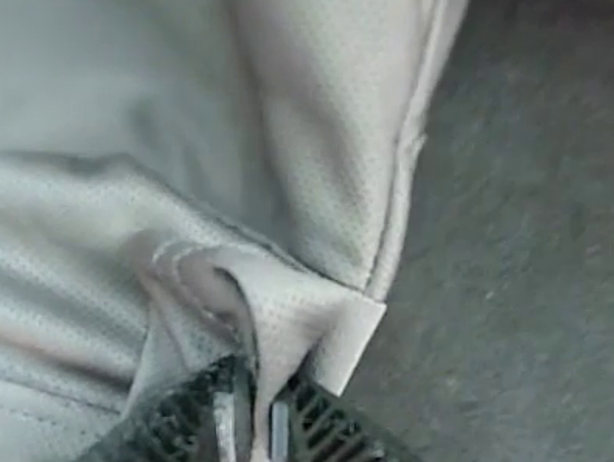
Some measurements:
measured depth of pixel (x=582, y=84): 174 mm
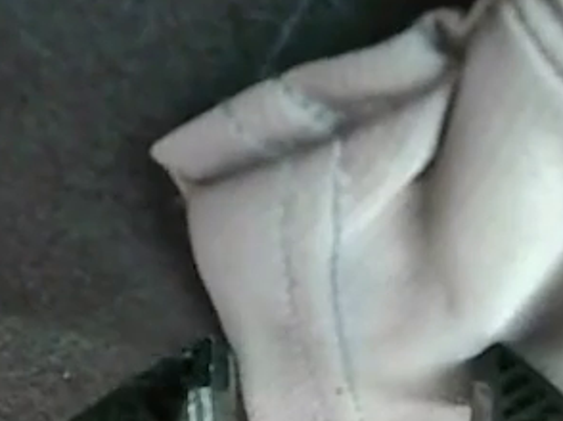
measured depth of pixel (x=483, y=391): 108 mm
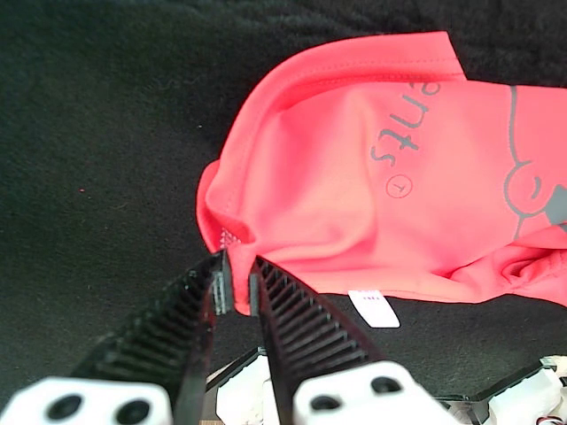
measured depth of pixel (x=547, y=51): 177 mm
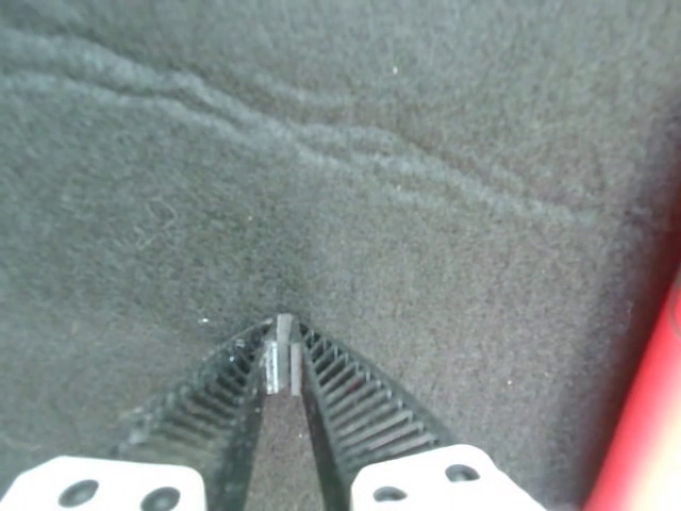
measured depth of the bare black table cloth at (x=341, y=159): 134 mm
